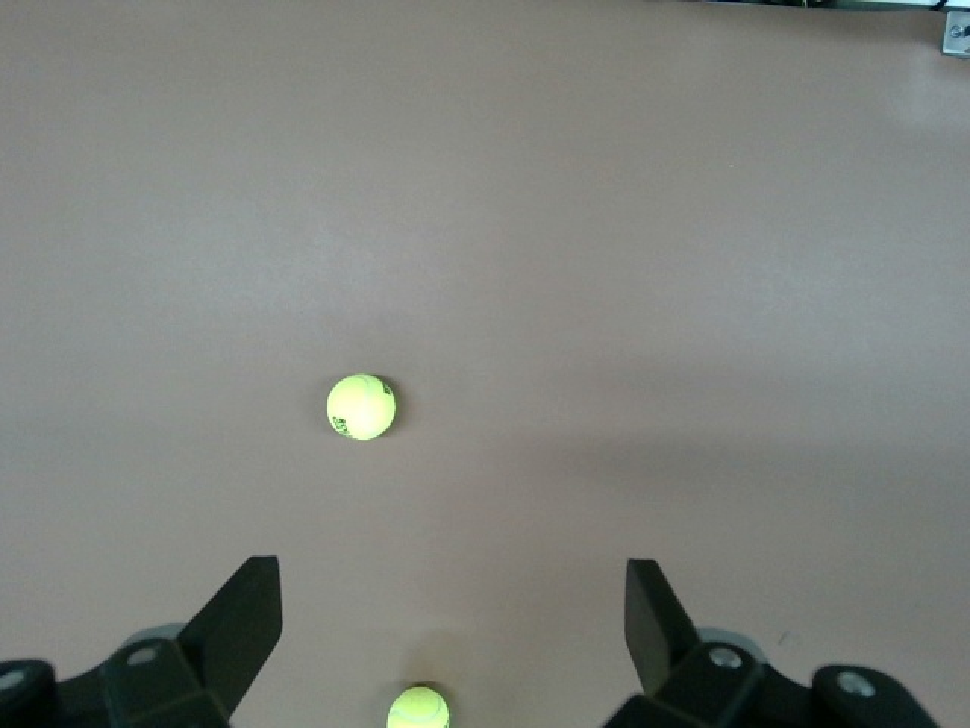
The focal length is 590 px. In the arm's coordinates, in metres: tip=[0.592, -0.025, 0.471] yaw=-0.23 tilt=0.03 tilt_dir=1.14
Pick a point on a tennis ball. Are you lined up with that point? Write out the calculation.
Tennis ball: at (361, 405)
Where the gripper would land: (478, 402)
Gap right in the image ≈ -0.116 m
Gap up in the image ≈ 0.004 m
Image right, in the arm's axes = (cos(yaw), sin(yaw)) = (cos(-0.23), sin(-0.23)) = (0.974, -0.228)
Image up, in the arm's axes = (-sin(yaw), cos(yaw)) = (0.228, 0.974)
Move = gap right × image right + gap up × image up = -0.116 × (0.974, -0.228) + 0.004 × (0.228, 0.974) = (-0.112, 0.030) m
Target = tip + move = (0.592, -0.025) + (-0.112, 0.030) = (0.480, 0.005) m
Length of the move = √((-0.112)² + 0.030²) = 0.116 m
Lined up (within 0.02 m)? 0.116 ≥ 0.02, so no
